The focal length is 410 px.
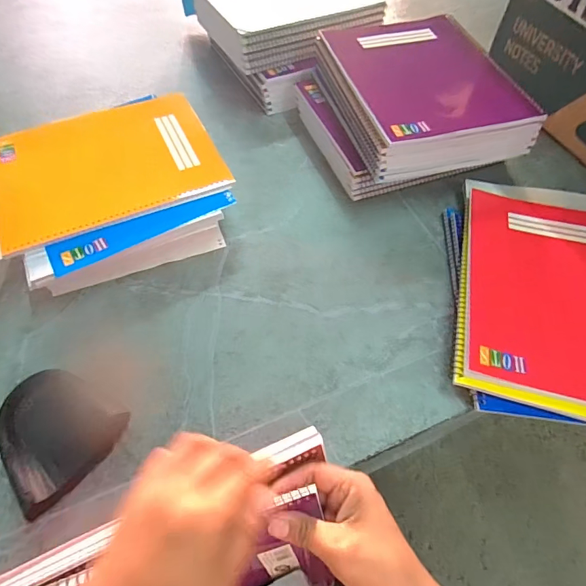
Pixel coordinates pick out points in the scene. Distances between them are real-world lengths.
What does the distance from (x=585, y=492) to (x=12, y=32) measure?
1.790 m

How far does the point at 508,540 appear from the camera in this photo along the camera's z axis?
3.487 feet

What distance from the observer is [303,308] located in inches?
17.96

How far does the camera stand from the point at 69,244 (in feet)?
1.401

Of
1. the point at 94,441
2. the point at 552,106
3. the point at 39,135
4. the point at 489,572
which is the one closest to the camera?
the point at 94,441

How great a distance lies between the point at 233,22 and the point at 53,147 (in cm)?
41.0

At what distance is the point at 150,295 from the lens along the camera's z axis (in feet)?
1.521

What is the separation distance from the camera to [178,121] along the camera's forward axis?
535mm

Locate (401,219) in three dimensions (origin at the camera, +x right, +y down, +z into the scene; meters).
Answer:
(0.142, -0.096, 0.529)

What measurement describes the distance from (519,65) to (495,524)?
107.3 centimetres

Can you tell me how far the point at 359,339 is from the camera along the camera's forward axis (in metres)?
0.438

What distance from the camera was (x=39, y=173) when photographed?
1.594 feet

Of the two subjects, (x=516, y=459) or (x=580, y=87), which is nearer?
(x=580, y=87)

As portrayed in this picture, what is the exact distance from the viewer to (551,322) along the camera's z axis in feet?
1.476

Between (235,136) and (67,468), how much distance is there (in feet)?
1.567

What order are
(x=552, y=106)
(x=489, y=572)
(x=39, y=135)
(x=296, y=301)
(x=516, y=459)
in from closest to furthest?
(x=296, y=301) < (x=39, y=135) < (x=552, y=106) < (x=489, y=572) < (x=516, y=459)

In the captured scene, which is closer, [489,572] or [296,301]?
[296,301]

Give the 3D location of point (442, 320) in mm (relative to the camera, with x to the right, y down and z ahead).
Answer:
(164, 30, 447)

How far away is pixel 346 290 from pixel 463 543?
1004 millimetres

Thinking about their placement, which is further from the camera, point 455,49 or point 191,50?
point 191,50

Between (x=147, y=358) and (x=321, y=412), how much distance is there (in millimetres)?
182

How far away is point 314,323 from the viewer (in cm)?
44.6

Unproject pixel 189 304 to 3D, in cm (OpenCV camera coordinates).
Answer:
(-11.5, 1.2, 45.8)
